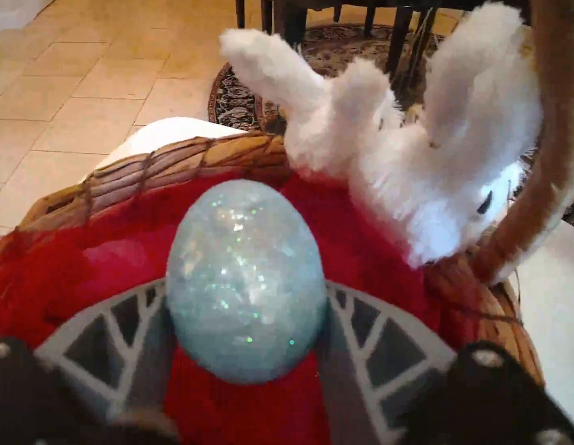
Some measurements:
What's the camera depth reading for pixel <534, 340>, in inches? No need to be exact. Reply in plain English.
Pixel <534, 340> appears at a camera distance of 11 inches.
How far does the camera sit from pixel <500, 303>, in inches? No need to be exact. Reply in plain English.
The estimated depth of pixel <500, 303> from the camera is 6 inches.
Depth estimate for pixel <236, 2>, please. (in inches) No need to be exact. Reply in plain English.
Along the camera's viewing axis, pixel <236, 2> is 77 inches out.
Report the depth value at pixel <44, 102>. (in inches) No need to be exact. Reply in plain English.
Pixel <44, 102> has a depth from the camera of 67 inches.
Can you tell how far pixel <328, 310> is from the camera, in inches? No need to be exact. Reply in plain English.
The camera is separated from pixel <328, 310> by 4 inches.
Need to know the nearer one: pixel <98, 403> or pixel <314, 7>. Reply in plain English.
Measured from the camera, the closer of pixel <98, 403> and pixel <314, 7> is pixel <98, 403>.
Between pixel <236, 2> and pixel <500, 303>, what's the distance, in inches? No need to be exact. Reply in plain English.
A straight line from pixel <236, 2> to pixel <500, 303> would be 86 inches long.
